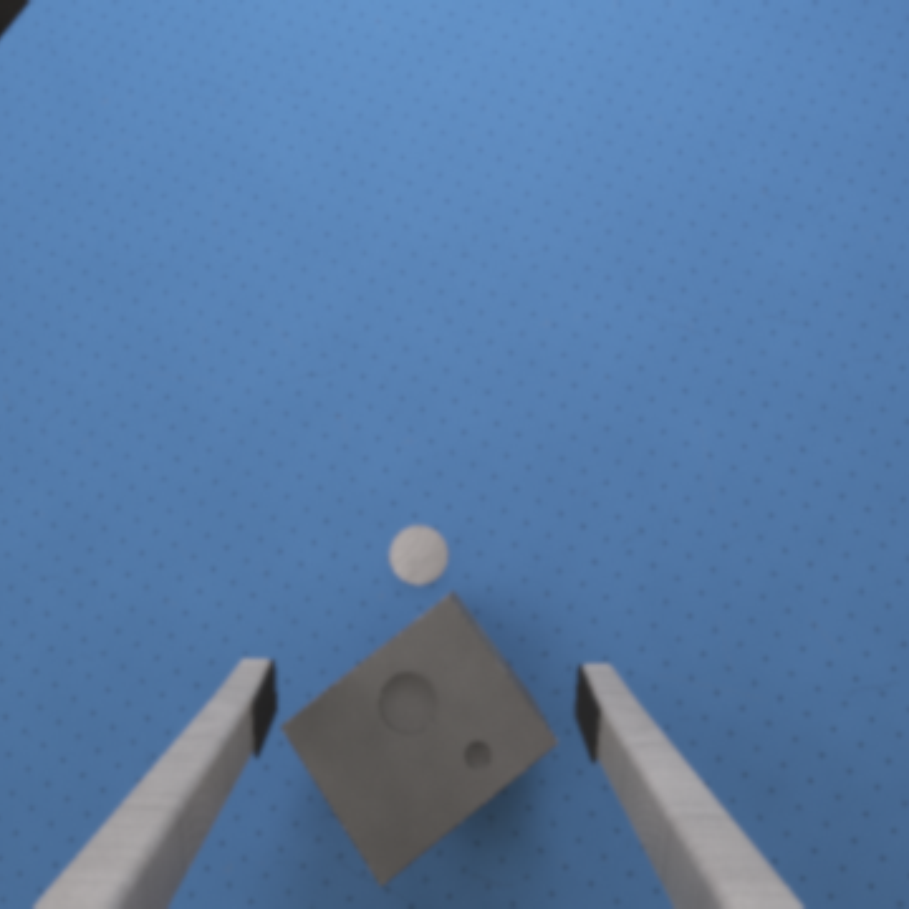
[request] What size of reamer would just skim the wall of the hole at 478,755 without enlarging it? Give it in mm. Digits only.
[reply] 8
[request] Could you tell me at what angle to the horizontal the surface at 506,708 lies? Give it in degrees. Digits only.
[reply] 0
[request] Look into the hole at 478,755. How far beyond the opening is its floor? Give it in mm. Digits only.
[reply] 4
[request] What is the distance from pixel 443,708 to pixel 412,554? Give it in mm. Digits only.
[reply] 83
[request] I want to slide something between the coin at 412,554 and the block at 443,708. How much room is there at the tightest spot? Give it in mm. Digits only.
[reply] 8
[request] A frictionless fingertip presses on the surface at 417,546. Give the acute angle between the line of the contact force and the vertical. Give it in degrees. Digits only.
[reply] 0
